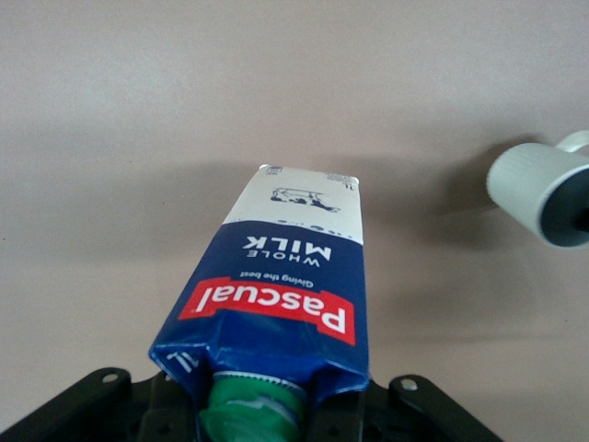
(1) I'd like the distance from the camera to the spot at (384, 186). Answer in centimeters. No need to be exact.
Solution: Approx. 42 centimeters.
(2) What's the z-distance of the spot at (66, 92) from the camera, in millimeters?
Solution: Approx. 388 millimeters.
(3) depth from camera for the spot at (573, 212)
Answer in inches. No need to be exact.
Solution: Approx. 12 inches.
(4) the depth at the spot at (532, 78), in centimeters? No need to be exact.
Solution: Approx. 38 centimeters.
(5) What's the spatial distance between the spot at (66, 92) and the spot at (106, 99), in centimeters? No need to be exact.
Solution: Approx. 4 centimeters.
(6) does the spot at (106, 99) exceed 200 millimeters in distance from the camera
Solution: Yes.
